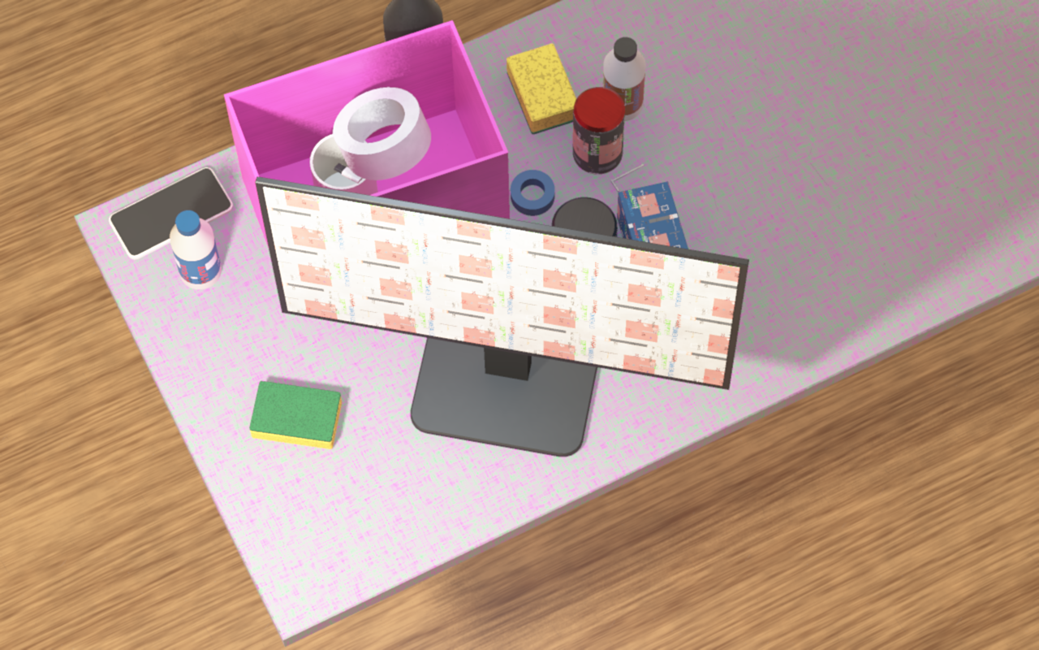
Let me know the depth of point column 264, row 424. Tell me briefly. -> 340 centimetres from the camera.
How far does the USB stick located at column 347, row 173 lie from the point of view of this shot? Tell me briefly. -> Its depth is about 345 centimetres.
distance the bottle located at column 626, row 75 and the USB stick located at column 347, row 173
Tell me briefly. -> Around 38 centimetres.
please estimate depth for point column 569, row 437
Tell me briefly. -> Estimated at 341 centimetres.
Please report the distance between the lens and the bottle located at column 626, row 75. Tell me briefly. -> I'd say 351 centimetres.
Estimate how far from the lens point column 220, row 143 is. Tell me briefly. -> Approximately 451 centimetres.
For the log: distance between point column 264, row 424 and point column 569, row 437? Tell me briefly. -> Roughly 38 centimetres in a straight line.
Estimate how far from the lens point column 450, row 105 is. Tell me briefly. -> 360 centimetres, roughly.
